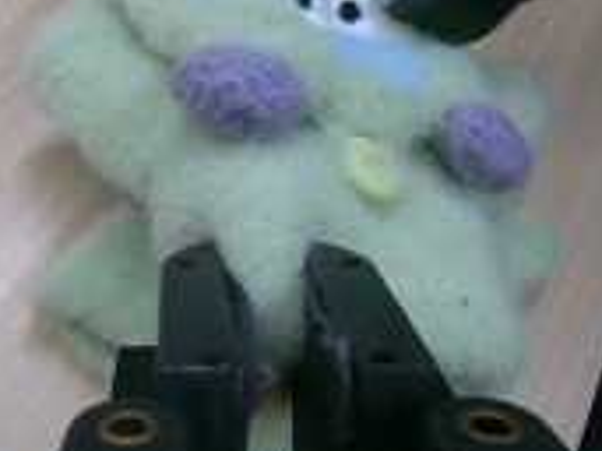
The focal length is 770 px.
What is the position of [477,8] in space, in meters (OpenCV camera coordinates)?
(0.032, -0.040, 0.147)

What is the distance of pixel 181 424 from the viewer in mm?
66

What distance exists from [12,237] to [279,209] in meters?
0.072

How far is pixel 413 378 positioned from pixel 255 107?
0.038 meters

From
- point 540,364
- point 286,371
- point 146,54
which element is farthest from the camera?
point 540,364

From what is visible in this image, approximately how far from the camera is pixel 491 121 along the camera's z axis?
0.114 metres

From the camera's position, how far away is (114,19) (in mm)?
129

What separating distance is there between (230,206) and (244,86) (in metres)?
0.015

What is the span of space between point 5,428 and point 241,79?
77mm

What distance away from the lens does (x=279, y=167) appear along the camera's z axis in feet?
0.325

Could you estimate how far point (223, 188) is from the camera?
0.321ft

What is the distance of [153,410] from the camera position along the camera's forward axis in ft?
0.221

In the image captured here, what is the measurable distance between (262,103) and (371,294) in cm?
2.6

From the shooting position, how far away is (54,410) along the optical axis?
0.131 m

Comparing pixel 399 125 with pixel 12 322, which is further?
pixel 12 322

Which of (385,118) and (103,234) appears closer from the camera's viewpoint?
(385,118)

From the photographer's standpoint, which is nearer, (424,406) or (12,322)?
(424,406)

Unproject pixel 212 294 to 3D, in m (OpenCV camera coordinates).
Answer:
(-0.010, 0.008, 0.085)

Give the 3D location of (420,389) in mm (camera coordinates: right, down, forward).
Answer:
(11, 16, 74)

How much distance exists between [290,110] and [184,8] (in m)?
0.028

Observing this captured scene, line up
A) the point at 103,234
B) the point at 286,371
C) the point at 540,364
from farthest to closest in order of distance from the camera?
the point at 540,364
the point at 103,234
the point at 286,371

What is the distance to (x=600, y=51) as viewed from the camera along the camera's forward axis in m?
0.227

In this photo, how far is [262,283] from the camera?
9.3 centimetres
